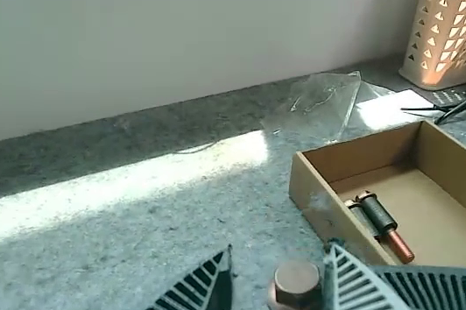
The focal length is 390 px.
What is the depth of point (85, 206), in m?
0.359
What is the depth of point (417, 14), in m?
0.542
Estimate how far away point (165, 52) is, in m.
0.462
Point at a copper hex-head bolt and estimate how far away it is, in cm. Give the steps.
Pixel: (385, 223)
Edge pixels: (362, 193), (411, 260)
Apparent size = sqrt((411 - 362)^2 + (260 - 193)^2) = 83 px
Physical size ≈ 7.2 cm
Distance from the camera = focal length * physical size / apparent size = 390 * 7.2 / 83 = 33.8 cm
